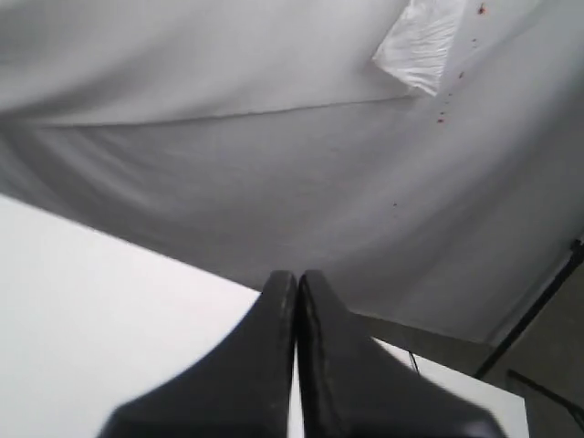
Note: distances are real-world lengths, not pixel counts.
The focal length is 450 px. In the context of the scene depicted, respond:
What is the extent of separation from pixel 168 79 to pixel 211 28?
0.572 ft

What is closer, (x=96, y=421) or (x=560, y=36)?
(x=96, y=421)

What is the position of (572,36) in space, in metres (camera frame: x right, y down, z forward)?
(0.551, -0.322, 0.889)

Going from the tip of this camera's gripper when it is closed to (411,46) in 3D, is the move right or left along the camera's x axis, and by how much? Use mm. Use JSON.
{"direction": "right", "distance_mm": 237}

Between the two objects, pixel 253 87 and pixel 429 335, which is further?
pixel 429 335

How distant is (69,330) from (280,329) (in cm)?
57.7

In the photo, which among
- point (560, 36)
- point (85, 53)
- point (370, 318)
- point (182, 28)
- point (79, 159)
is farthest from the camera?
point (370, 318)

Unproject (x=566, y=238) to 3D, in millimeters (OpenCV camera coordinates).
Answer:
(691, 97, 1143)

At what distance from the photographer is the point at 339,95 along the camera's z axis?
1033 mm

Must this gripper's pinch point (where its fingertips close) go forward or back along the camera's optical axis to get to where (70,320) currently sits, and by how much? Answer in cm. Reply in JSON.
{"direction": "forward", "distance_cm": 46.2}

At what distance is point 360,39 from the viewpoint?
0.951 meters

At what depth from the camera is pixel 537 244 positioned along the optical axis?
1168 millimetres

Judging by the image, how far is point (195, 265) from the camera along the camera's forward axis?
4.811 feet

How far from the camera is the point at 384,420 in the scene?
0.052 metres

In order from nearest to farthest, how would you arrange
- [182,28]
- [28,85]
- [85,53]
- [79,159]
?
[182,28] → [85,53] → [28,85] → [79,159]

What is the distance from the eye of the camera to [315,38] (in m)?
0.970

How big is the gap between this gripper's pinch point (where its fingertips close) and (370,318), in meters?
1.512

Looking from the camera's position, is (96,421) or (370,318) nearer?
(96,421)

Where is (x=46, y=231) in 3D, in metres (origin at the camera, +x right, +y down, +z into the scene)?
(-0.373, 0.047, 0.692)

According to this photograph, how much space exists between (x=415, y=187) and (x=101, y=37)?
836mm

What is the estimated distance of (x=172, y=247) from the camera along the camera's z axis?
1434 mm

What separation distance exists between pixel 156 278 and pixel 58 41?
29.14 inches

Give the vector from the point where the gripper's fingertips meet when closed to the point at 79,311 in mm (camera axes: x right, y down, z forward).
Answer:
(-280, 113, 476)

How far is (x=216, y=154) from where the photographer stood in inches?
46.97

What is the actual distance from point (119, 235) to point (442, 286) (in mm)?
1011

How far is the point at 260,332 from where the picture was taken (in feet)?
0.270

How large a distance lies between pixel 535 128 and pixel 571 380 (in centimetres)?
97.0
